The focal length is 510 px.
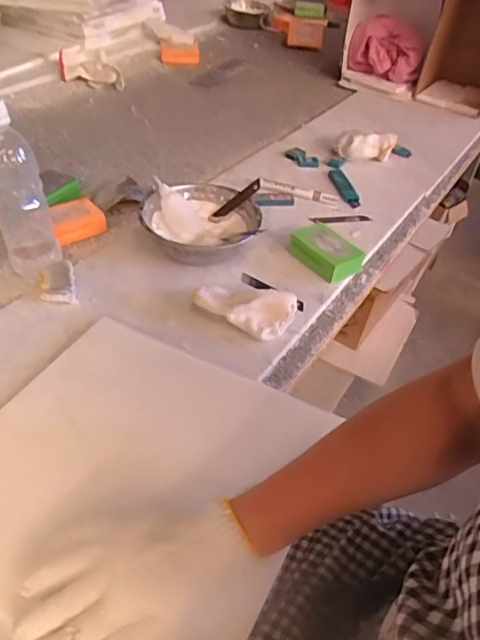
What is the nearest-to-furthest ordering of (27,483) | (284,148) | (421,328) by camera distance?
1. (27,483)
2. (284,148)
3. (421,328)

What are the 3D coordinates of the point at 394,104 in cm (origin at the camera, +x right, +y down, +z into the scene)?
(36.0, -49.2, 125.6)

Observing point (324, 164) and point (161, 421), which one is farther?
point (324, 164)

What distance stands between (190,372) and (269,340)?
0.104 metres

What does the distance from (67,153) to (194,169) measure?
8.68 inches

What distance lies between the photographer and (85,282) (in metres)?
0.654

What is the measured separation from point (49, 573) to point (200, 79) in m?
1.178

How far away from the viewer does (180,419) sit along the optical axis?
502 millimetres

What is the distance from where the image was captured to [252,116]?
3.697 ft

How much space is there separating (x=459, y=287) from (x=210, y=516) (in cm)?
194.5

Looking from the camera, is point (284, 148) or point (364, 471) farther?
point (284, 148)

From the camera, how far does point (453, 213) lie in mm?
1847

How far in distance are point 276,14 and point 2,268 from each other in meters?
1.373

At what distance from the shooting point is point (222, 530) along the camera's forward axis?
14.21 inches

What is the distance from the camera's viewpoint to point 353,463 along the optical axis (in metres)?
0.364

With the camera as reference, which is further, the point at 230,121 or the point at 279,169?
the point at 230,121

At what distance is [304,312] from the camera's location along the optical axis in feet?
2.154

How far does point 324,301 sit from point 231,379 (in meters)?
0.192

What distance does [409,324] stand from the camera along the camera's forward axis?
5.125 feet

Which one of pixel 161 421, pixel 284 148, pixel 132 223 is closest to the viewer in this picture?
pixel 161 421

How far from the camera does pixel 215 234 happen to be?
2.400 feet

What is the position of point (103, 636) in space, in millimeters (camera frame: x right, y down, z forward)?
(-93, 216, 327)

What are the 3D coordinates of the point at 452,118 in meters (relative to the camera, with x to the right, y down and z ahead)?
(0.478, -0.443, 1.205)
